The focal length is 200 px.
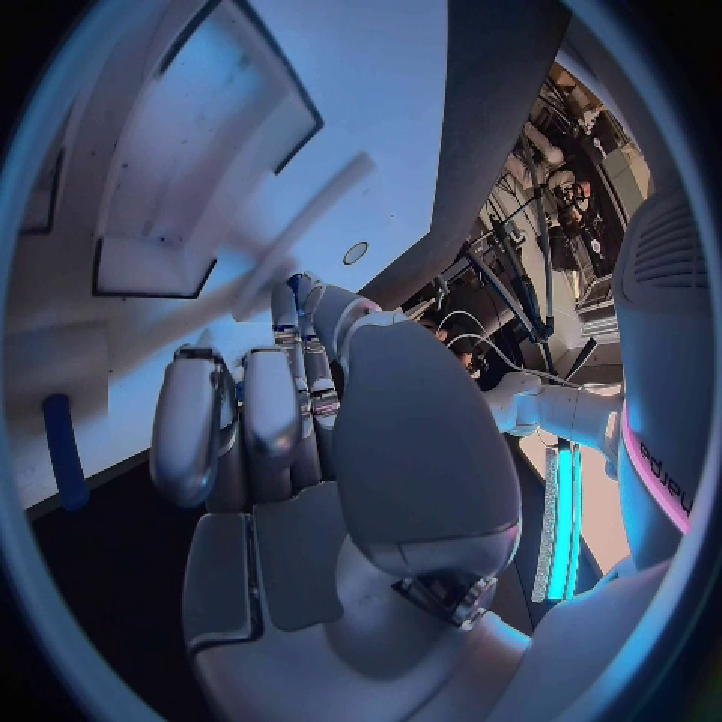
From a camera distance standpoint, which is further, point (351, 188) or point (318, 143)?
point (351, 188)

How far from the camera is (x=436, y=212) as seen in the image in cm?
19.5

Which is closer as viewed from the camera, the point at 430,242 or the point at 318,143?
the point at 318,143

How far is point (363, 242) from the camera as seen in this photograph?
0.15 metres

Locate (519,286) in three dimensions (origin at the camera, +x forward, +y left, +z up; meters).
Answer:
(0.539, -0.561, 0.201)

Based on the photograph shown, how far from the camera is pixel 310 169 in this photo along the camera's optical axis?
7.1 centimetres

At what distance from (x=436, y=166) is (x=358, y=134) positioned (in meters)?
0.09

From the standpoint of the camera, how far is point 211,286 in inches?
3.46

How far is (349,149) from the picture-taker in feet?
0.24

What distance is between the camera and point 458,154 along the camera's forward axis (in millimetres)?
117

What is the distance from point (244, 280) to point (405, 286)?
0.36 meters

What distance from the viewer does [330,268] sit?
14.9 cm

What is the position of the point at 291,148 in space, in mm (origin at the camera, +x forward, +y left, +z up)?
(45, 18, 49)

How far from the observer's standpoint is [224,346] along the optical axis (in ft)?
0.46

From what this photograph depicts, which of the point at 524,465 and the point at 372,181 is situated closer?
the point at 372,181

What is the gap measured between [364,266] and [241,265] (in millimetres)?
125

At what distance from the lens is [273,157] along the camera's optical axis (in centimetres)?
4.5

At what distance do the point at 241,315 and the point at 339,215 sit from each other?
0.08 metres

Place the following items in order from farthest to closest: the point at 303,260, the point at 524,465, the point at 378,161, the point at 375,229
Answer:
the point at 524,465, the point at 375,229, the point at 303,260, the point at 378,161

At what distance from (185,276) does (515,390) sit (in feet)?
1.73

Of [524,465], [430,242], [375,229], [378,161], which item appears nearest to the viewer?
[378,161]

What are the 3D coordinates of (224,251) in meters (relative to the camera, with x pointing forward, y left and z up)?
(0.077, 0.060, 0.040)

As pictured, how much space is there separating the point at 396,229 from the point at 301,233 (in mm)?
105
